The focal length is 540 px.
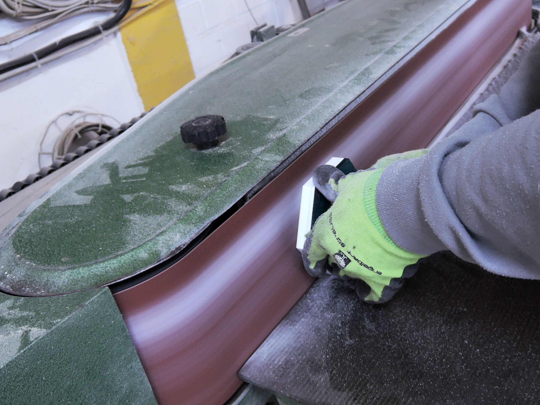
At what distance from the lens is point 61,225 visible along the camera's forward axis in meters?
0.64

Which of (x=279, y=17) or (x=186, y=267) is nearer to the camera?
(x=186, y=267)

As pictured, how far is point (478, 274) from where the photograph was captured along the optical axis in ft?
2.43

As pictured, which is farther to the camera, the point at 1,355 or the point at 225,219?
the point at 225,219

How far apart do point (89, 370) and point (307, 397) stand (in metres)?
0.24

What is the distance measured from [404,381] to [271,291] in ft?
0.66

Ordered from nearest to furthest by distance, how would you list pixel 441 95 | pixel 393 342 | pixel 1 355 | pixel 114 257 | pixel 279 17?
pixel 1 355, pixel 114 257, pixel 393 342, pixel 441 95, pixel 279 17

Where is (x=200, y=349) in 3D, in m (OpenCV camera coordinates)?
(-0.08, 0.16, 0.61)

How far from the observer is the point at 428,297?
0.72 metres

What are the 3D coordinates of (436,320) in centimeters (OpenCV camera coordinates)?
(21, 15, 68)

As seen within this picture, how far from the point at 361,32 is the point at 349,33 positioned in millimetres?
22

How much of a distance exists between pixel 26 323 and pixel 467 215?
0.42 m

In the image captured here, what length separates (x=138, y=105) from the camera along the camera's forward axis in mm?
2840

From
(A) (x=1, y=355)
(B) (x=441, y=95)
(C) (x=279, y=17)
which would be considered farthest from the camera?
(C) (x=279, y=17)

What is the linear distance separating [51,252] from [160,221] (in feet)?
0.38

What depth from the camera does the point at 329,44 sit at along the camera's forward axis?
1026 millimetres

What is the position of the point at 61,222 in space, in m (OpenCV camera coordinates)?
(-0.24, 0.02, 0.64)

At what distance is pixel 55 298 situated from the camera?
1.74ft

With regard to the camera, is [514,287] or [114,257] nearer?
[114,257]

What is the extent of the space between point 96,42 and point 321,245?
2.25 m

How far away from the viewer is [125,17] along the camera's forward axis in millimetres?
2664

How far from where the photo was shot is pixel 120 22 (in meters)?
2.65

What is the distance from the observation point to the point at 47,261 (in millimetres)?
576
